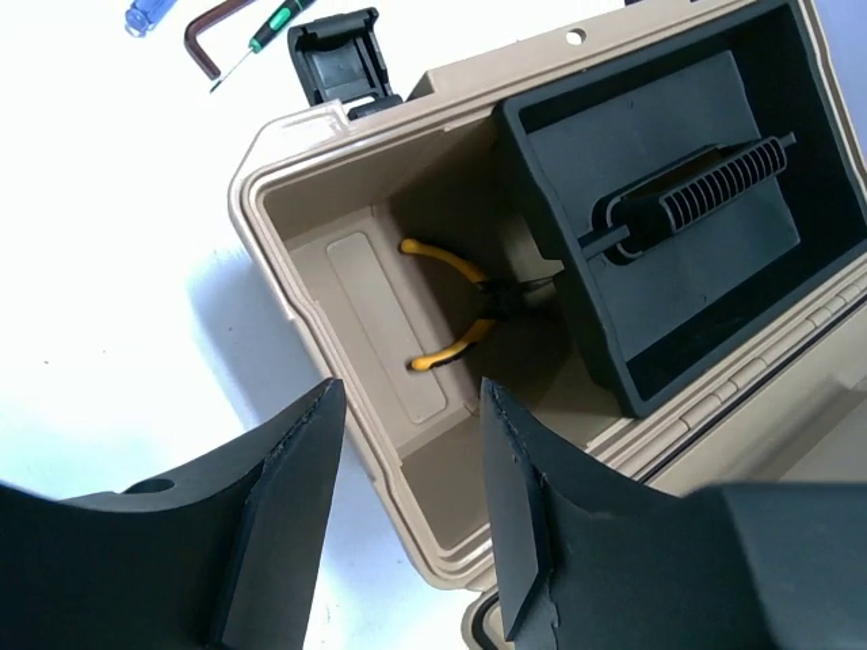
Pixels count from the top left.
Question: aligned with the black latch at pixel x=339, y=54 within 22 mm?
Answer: No

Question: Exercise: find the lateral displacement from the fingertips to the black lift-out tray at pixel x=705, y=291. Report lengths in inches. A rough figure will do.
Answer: 8 in right

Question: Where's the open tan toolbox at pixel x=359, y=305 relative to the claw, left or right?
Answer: Left

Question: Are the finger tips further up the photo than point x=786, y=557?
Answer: Yes

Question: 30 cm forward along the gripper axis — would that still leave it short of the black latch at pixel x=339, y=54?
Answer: No

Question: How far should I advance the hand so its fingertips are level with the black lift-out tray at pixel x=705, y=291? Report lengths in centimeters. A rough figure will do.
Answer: 20 cm

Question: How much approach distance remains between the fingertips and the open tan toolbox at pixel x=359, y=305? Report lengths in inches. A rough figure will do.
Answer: 8 in

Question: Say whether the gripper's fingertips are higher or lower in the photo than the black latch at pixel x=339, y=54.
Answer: Lower

